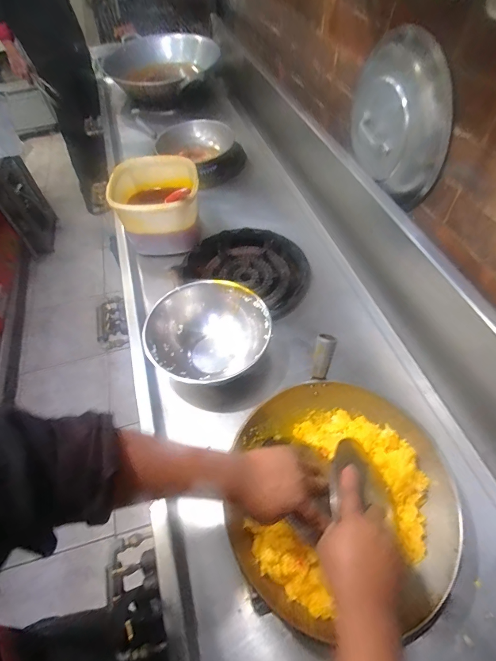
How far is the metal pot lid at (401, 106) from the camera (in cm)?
70.1
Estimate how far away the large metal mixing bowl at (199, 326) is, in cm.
73.4
